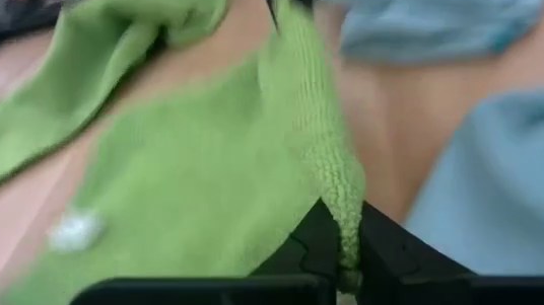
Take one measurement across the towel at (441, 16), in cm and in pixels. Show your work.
True span ≈ 13.0 cm
Edges: (345, 16), (540, 16)
Span in pixels = 540 - 345 = 195 px
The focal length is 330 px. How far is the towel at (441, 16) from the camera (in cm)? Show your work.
Depth = focal length · true span / span in pixels = 330 · 13.0 / 195 = 22.0 cm
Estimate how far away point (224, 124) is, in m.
0.22
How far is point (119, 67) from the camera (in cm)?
29.6
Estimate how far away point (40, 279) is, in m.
0.18
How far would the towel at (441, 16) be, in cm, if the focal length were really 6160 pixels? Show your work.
Depth = focal length · true span / span in pixels = 6160 · 13.0 / 195 = 410.7 cm
